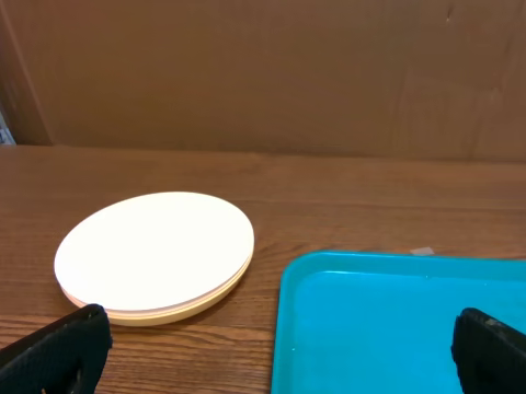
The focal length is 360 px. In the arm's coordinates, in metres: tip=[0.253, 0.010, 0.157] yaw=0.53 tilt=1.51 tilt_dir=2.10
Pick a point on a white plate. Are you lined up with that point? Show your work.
White plate: at (160, 247)
Spot straight below the gripper: below the image
Error right in the image ≈ -0.124 m
Error up in the image ≈ 0.235 m
Image right, in the arm's axes = (cos(yaw), sin(yaw)) = (cos(0.53), sin(0.53)) = (0.863, 0.506)
Image up, in the arm's axes = (-sin(yaw), cos(yaw)) = (-0.506, 0.863)
Move = error right × image right + error up × image up = -0.124 × (0.863, 0.506) + 0.235 × (-0.506, 0.863) = (-0.226, 0.140) m
Target = tip + move = (0.253, 0.010) + (-0.226, 0.140) = (0.027, 0.150) m
Distance to move = √((-0.226)² + 0.140²) = 0.266 m
Lined up (within 0.02 m)? 0.266 ≥ 0.02, so no
